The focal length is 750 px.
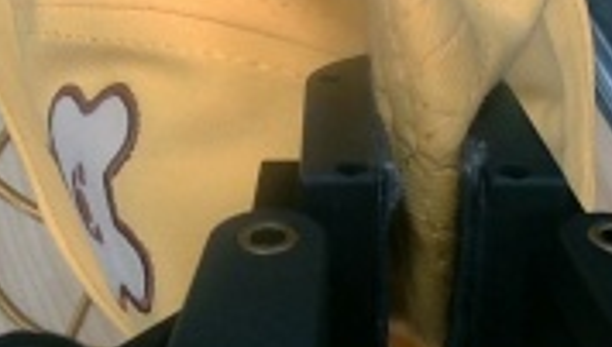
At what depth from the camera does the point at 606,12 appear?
55.96 inches

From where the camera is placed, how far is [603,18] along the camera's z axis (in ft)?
4.62

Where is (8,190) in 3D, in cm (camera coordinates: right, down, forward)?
(-15.4, 0.8, 39.3)

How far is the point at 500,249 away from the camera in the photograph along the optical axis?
81mm

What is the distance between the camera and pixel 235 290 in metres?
0.07

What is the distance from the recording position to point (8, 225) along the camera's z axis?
0.39 metres

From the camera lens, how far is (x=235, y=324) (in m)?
0.06

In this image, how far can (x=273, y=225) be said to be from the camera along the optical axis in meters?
0.07

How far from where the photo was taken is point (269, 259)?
0.232 feet

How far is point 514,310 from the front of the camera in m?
0.08

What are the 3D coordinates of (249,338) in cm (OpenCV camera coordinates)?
(-0.4, 1.3, 6.1)
